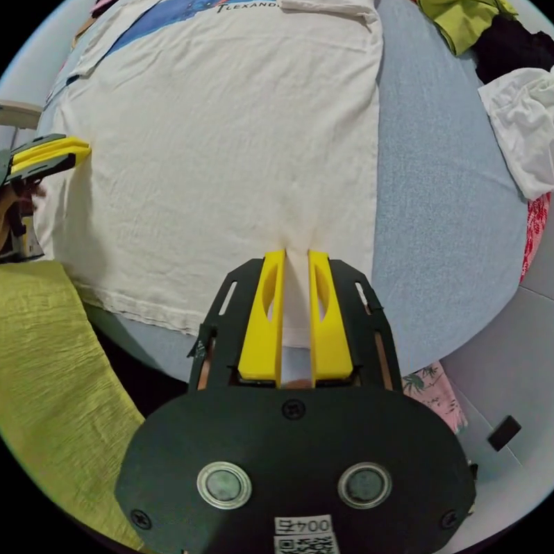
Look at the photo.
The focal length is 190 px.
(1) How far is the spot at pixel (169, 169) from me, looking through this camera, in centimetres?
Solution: 17.2 cm
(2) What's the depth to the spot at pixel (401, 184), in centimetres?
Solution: 16.2 cm
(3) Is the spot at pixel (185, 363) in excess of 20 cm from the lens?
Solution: Yes
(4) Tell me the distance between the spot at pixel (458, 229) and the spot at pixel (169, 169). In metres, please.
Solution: 0.350 m
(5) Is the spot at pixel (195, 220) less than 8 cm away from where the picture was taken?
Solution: No
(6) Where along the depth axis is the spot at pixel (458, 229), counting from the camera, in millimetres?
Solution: 169 mm
